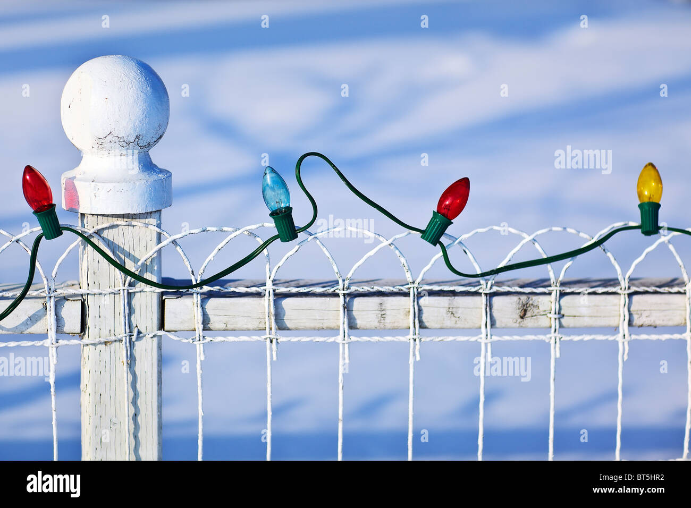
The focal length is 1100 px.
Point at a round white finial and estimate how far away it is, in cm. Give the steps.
Position in the image: (115, 137)
Opposite edges: (114, 55), (117, 213)
Size in the image = √((117 − 114)² + (213 − 55)²) = 158 px
True size ≈ 17.4 cm
Depth = focal length × true size ÷ size in the image = 1100 × 17.4 ÷ 158 = 121.1 cm
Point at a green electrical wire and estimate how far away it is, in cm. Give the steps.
Position in the image: (536, 261)
Opposite edges: (451, 271), (688, 231)
Size in the image = √((688 − 451)² + (271 − 231)²) = 240 px
True size ≈ 26.9 cm
Depth = focal length × true size ÷ size in the image = 1100 × 26.9 ÷ 240 = 123.3 cm
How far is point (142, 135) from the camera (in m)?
1.214
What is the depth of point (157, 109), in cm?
121.5
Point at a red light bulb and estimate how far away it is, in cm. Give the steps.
Position in the image: (36, 190)
Opposite edges: (27, 166), (44, 211)
Size in the image = √((44 − 27)² + (211 − 166)²) = 48 px
True size ≈ 5.3 cm
Depth = focal length × true size ÷ size in the image = 1100 × 5.3 ÷ 48 = 121.5 cm
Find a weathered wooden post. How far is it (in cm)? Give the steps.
Position in the image: (101, 197)
Opposite edges: (112, 56), (124, 457)
Size in the image = √((124 − 112)² + (457 − 56)²) = 401 px
True size ≈ 45.2 cm
Depth = focal length × true size ÷ size in the image = 1100 × 45.2 ÷ 401 = 124.0 cm
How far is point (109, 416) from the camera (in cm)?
126.3
